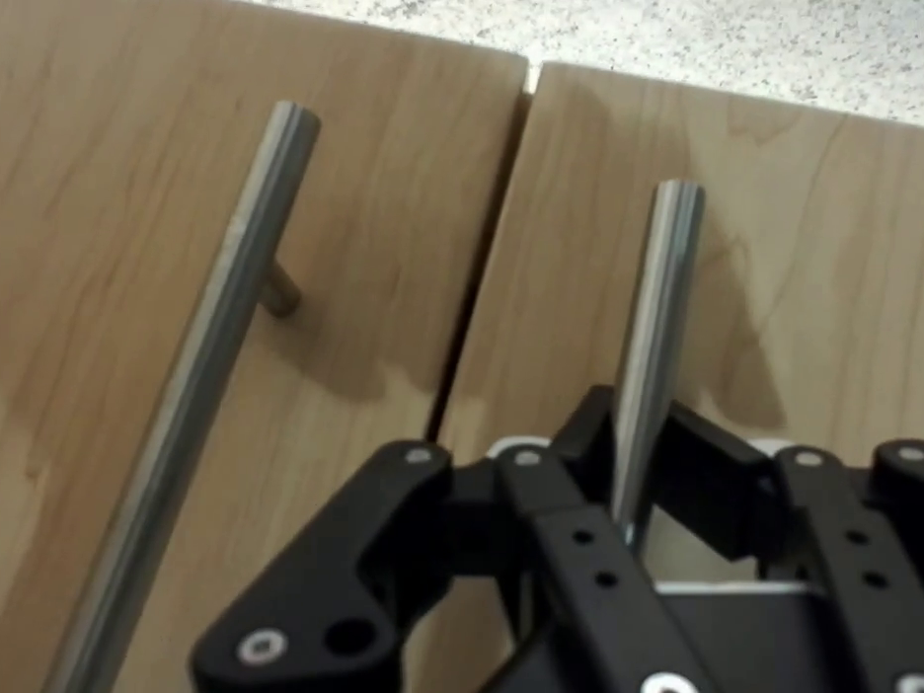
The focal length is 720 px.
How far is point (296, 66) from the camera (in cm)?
20.9
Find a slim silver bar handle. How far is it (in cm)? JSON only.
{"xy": [662, 288], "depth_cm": 14.9}
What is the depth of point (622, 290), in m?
0.186
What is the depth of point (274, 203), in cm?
16.3
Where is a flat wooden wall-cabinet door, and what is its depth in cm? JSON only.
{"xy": [907, 325], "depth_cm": 18.0}
